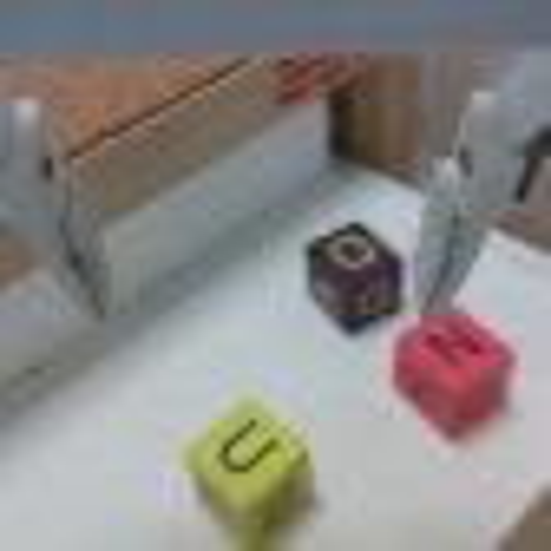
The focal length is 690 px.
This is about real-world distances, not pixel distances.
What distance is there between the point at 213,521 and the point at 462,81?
373 millimetres

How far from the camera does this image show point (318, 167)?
1.405ft

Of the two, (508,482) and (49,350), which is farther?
(49,350)

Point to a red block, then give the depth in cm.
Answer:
[442, 364], 27.3 cm

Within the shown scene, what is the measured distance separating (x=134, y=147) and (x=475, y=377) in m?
0.167

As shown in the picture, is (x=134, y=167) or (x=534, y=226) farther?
(x=534, y=226)

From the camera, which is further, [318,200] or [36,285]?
[318,200]

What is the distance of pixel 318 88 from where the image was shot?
360mm

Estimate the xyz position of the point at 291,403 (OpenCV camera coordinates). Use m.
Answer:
(0.004, 0.057, 0.309)

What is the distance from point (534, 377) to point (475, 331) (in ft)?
0.159

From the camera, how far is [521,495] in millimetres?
271

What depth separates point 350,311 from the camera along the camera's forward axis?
0.321 meters

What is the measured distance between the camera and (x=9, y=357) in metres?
0.320

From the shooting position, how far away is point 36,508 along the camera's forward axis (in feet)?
0.921

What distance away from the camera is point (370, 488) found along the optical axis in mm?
277

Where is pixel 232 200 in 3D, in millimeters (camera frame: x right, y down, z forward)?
(-28, -43, 385)

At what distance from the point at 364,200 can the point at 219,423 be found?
193 mm

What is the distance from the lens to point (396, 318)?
1.118 feet

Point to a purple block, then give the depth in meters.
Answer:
[350, 272], 0.316 meters
